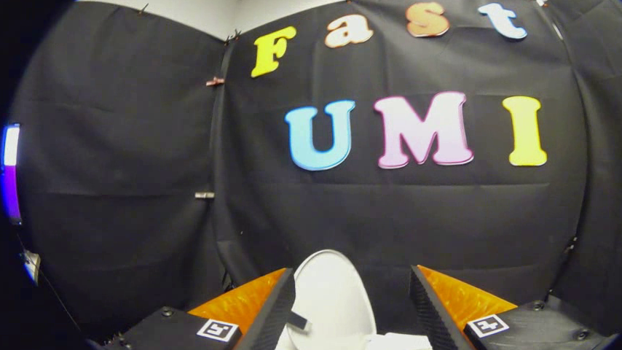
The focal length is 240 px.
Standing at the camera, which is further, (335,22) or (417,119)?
(335,22)

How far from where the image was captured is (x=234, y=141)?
3.998ft

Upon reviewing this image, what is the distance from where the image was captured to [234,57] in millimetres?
1304

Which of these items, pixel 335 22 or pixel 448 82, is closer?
pixel 448 82

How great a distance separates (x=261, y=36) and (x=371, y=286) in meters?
1.645

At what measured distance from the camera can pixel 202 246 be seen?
1143 mm

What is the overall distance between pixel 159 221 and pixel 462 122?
1379 millimetres

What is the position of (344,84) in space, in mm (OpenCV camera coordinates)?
(129, -446, 949)

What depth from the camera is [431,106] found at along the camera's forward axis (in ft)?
2.538

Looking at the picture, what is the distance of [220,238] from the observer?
3.962 feet

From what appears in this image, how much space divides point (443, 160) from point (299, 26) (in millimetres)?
1112

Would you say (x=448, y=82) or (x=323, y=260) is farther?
(x=448, y=82)

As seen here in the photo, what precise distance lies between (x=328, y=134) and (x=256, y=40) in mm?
910

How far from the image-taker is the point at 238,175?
1.191 meters

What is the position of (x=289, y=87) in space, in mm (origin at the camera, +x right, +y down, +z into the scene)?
(-117, -481, 1081)

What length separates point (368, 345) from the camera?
50.9 cm

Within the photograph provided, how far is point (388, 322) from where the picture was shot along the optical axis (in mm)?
849
